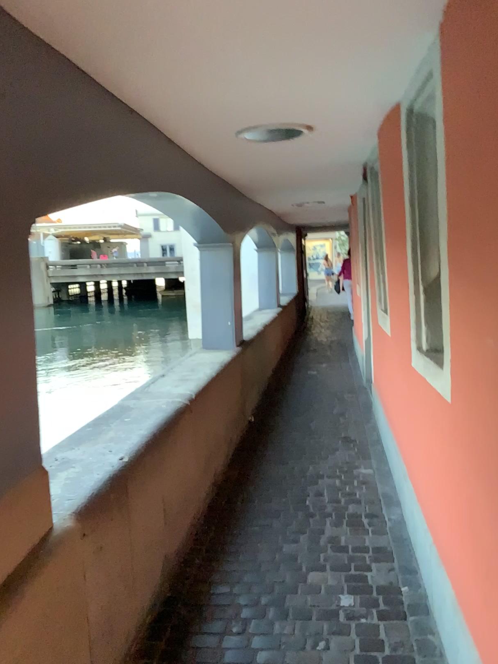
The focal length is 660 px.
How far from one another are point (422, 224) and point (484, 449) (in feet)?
4.71

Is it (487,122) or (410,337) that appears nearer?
(487,122)

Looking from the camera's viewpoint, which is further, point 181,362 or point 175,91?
point 181,362

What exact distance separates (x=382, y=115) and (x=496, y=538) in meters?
2.05

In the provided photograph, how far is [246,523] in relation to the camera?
3.48m

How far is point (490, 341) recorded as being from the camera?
1.56 metres

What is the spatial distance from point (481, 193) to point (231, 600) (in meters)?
1.95

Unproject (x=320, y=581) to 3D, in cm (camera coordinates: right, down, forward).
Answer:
(31, 106, 281)

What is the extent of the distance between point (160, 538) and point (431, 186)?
1.85m

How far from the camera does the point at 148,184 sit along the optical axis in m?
2.89

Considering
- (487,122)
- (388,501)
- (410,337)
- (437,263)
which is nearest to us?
(487,122)

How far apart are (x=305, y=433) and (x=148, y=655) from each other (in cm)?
277

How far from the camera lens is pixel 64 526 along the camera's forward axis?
6.41 feet

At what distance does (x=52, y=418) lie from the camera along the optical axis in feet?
9.99

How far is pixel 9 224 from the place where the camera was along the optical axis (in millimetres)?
1646

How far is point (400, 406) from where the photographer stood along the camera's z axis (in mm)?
3497

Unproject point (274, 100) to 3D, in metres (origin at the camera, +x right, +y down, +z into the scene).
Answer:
(0.10, -0.93, 2.62)

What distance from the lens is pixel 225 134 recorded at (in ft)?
10.7

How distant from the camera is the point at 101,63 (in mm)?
2089

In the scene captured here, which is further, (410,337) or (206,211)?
(206,211)

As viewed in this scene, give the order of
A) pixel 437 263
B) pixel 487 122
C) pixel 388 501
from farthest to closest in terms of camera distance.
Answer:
pixel 388 501, pixel 437 263, pixel 487 122

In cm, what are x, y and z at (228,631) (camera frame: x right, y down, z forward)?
(-8, 113, 250)

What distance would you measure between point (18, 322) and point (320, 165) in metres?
3.13
